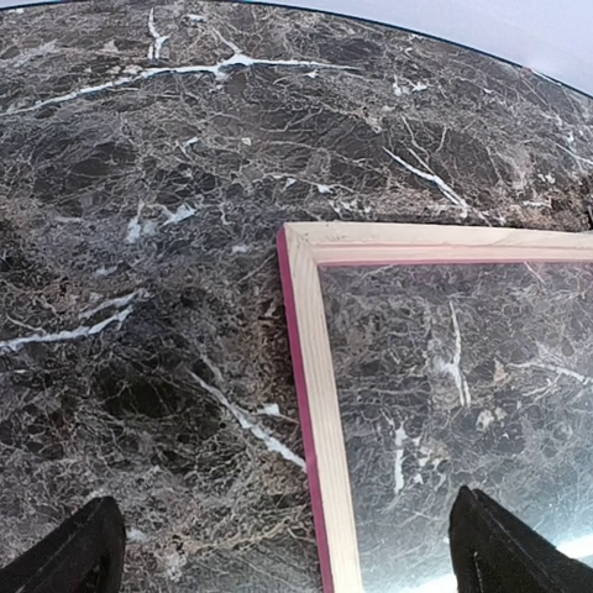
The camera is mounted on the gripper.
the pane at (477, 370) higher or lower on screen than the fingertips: higher
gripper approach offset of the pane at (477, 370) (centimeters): 16
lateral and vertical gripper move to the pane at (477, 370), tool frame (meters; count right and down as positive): [0.13, 0.06]
